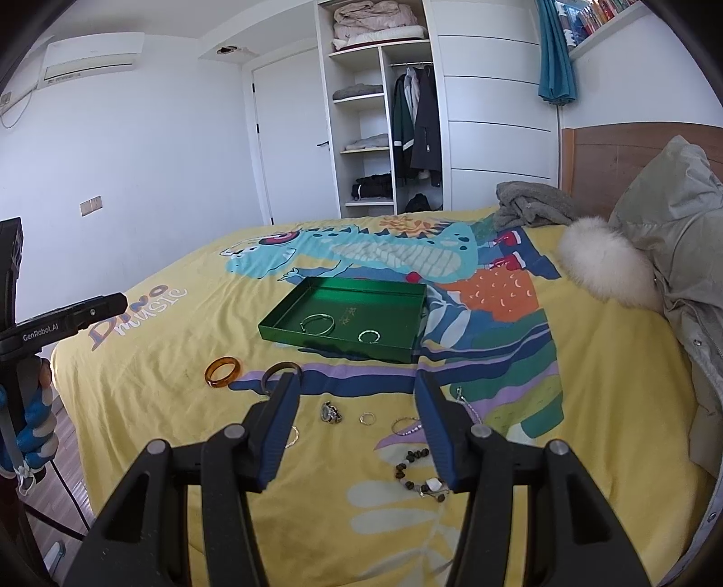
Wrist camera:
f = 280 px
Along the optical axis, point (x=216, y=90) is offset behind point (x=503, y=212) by 91.8 cm.
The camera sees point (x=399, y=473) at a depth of 27.3 cm.
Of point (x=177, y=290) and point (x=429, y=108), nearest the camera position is point (x=177, y=290).
